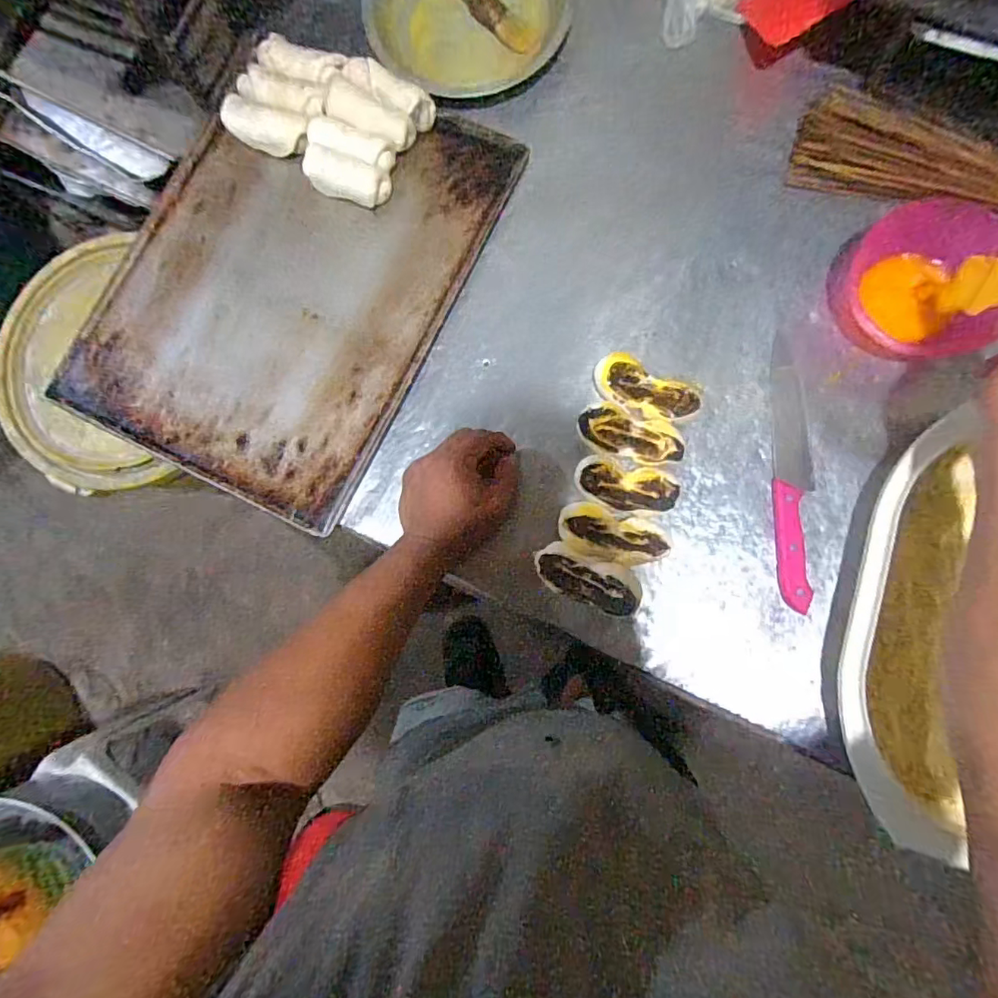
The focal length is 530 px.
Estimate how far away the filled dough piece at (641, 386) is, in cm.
50.8
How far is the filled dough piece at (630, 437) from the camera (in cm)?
50.5
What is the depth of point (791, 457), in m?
0.49
